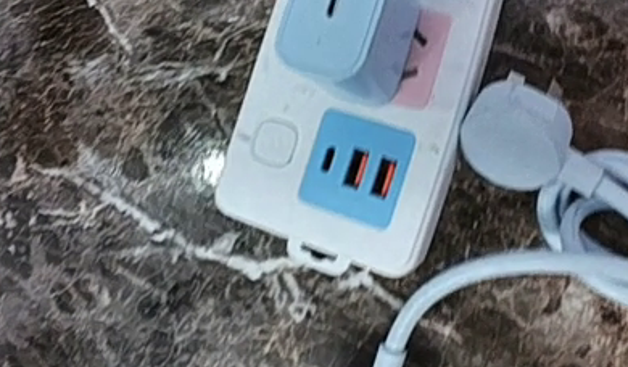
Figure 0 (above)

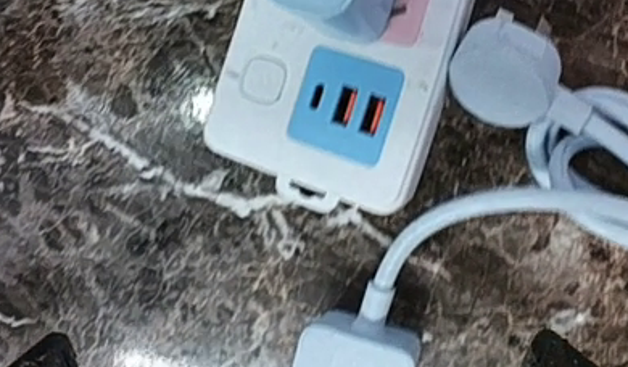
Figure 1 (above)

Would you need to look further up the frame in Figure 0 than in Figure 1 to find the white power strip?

no

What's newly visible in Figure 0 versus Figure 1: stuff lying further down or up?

up

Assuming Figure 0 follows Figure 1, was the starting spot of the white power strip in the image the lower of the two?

no

